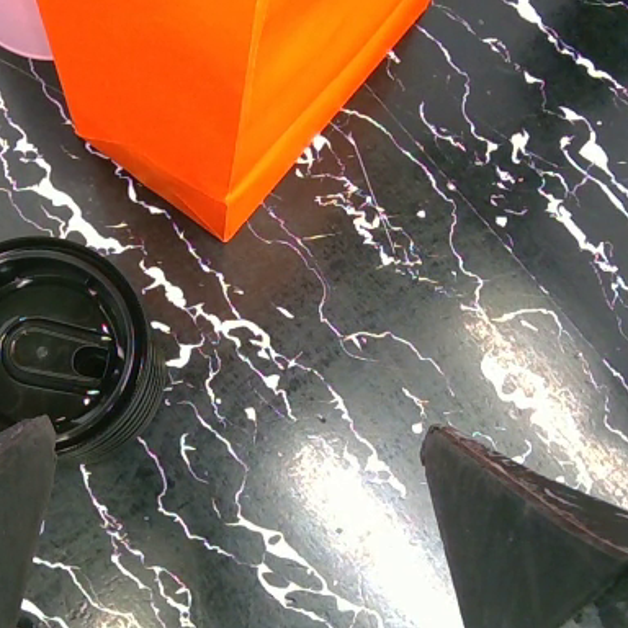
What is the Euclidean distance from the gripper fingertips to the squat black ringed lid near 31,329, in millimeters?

around 151 millimeters

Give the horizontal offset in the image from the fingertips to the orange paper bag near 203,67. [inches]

0.6 inches left

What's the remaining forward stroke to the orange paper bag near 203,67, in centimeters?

around 14.3 centimeters

